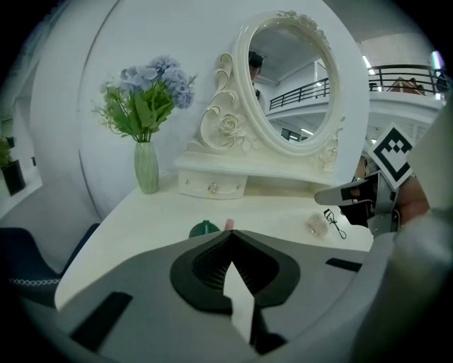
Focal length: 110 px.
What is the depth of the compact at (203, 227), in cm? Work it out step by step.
True size ~ 4.3 cm
Opposite edges: (190, 231), (215, 224)
Apparent size = sqrt((215 - 190)**2 + (231 - 224)**2) = 26 px
Distance from the camera = focal length * true size / apparent size = 110 * 4.3 / 26 = 18.2 cm
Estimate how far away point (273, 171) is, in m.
0.270
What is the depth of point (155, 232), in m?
0.149
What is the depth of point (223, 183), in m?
0.256
